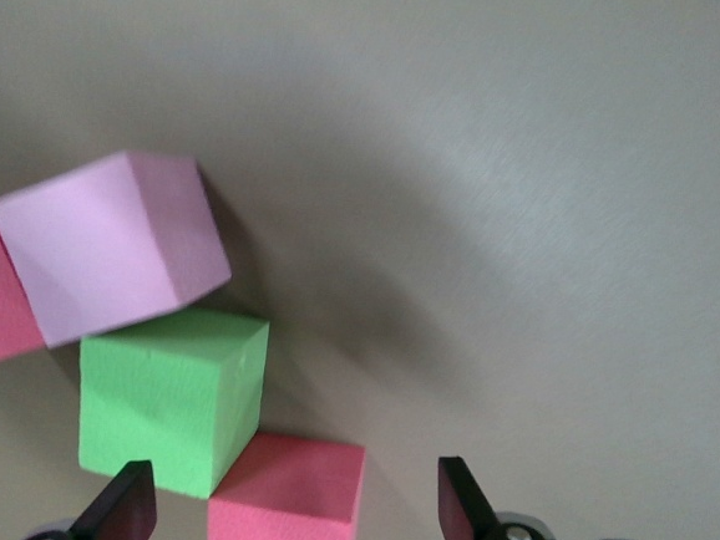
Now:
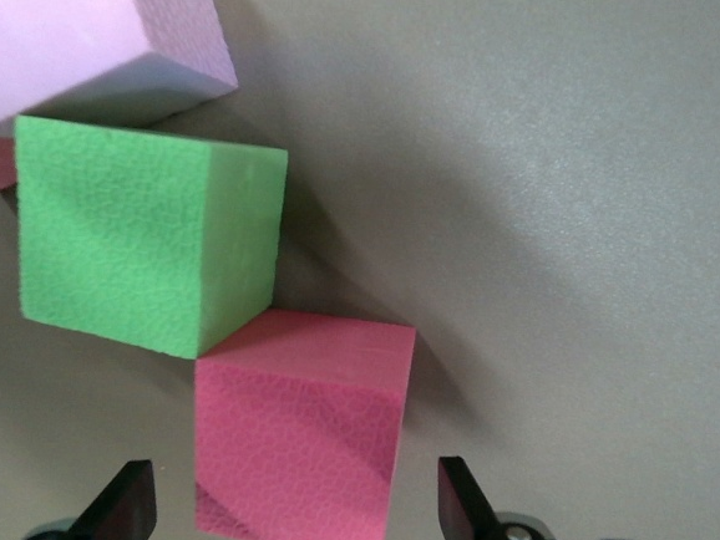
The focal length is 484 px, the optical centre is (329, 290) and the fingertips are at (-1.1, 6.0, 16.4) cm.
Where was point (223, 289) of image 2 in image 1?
[225, 443]
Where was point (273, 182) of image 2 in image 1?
[258, 354]
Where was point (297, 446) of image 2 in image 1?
out of view
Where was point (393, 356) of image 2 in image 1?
[348, 483]
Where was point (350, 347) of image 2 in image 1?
[316, 477]
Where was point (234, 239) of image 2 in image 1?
[233, 407]
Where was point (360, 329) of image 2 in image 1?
[323, 454]
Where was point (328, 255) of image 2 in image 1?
[297, 393]
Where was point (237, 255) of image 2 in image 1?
[234, 417]
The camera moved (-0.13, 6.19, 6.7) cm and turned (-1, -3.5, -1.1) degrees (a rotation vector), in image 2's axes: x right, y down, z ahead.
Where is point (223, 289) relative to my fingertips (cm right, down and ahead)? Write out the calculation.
Match in image 1: (225, 443)
Lens distortion: small
With the camera's turn undone = (225, 443) rotated by (1, 3.5, 1.1) degrees = (253, 430)
Disparity in y = 430 - 289 = 141 px
Pixels from centre = 430 - 290 = 140 px
Depth = (focal length * move down - pixels from centre * move ahead) / disparity = (484 * 6.19 - 140 * 6.7) / 141 = (2995.96 - 938) / 141 = 2057.96 / 141 = 14.6 cm
Right of the camera = (x - centre x) * depth / focal length = (223 - 329) * 14.6 / 484 = -3.2 cm
Down from the camera = (y - centre y) * depth / focal length = (289 - 290) * 14.6 / 484 = 0.0 cm
Offset = (right, down, depth) - fingertips = (-3.2, 0.0, 14.6) - (-1.1, 6.0, 16.4) = (-2.1, -6.0, -1.8) cm
Between the fingers? no
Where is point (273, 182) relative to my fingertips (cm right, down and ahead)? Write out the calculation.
Match in image 1: (258, 354)
Lens distortion: small
With the camera's turn undone = (258, 354) rotated by (1, 3.5, 1.1) degrees = (287, 344)
Disparity in y = 344 - 182 = 162 px
Pixels from centre = 344 - 290 = 54 px
Depth = (focal length * move down - pixels from centre * move ahead) / disparity = (484 * 6.19 - 54 * 6.7) / 162 = (2995.96 - 361.8) / 162 = 2634.16 / 162 = 16.3 cm
Right of the camera = (x - centre x) * depth / focal length = (273 - 329) * 16.3 / 484 = -1.9 cm
Down from the camera = (y - centre y) * depth / focal length = (182 - 290) * 16.3 / 484 = -3.6 cm
Offset = (right, down, depth) - fingertips = (-1.9, -3.6, 16.3) - (-1.1, 6.0, 16.4) = (-0.8, -9.6, -0.1) cm
Between the fingers? no
